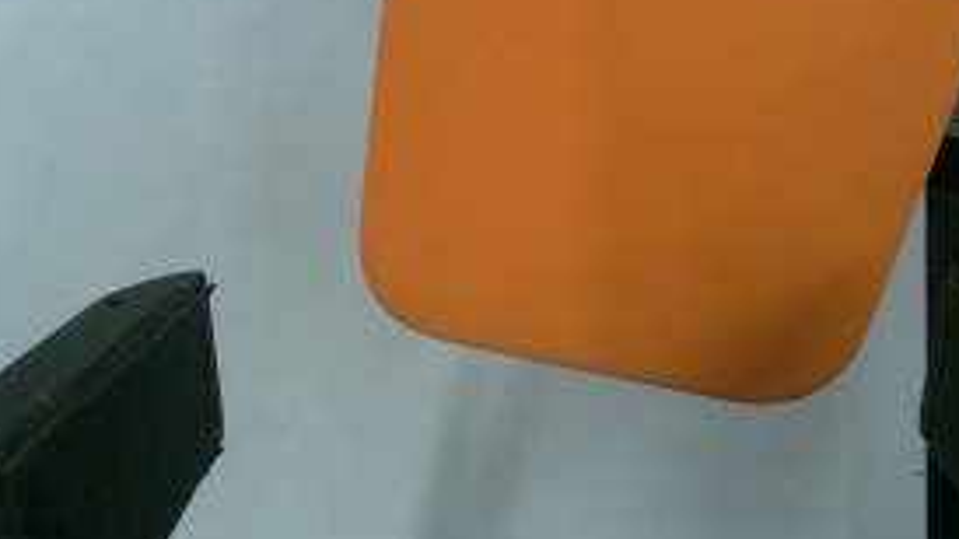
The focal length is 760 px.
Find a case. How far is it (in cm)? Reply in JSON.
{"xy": [677, 99], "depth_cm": 9.0}
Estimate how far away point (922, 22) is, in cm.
8.4
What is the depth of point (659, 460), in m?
0.179
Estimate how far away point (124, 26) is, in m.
0.240
